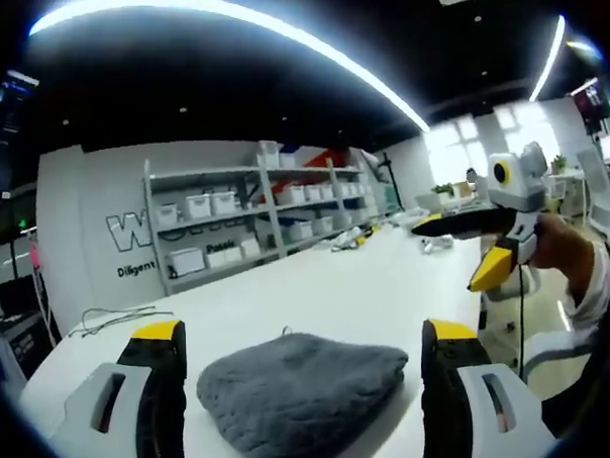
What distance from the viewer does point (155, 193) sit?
7.324ft

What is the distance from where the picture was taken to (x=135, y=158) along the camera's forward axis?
2.12 m

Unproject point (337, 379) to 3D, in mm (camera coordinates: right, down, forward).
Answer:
(30, 134, 158)

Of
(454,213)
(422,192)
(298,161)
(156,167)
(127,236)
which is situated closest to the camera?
(454,213)

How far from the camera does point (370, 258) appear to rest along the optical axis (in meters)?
0.86

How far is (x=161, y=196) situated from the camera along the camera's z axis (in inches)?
90.10

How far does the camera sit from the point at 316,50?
1597 mm

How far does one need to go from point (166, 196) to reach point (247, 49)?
2024 mm

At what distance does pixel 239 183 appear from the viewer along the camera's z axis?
3166 millimetres

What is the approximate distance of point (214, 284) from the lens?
1.04m

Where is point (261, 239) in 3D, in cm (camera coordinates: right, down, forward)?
(-67.3, 15.4, 326.5)

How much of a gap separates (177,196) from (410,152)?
5434mm

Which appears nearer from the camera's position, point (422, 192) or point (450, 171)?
point (450, 171)

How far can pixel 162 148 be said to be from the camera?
2.41m

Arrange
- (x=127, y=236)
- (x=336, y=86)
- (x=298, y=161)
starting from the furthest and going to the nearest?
(x=298, y=161), (x=336, y=86), (x=127, y=236)

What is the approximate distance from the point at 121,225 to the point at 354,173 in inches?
176.74

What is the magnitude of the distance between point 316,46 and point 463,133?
15.151 feet

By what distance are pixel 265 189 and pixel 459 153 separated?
4.79m

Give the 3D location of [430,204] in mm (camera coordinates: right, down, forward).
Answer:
(1730, -334, 2601)

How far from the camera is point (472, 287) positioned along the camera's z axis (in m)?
0.13

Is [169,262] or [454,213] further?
[169,262]

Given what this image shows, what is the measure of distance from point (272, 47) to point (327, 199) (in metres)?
2.46
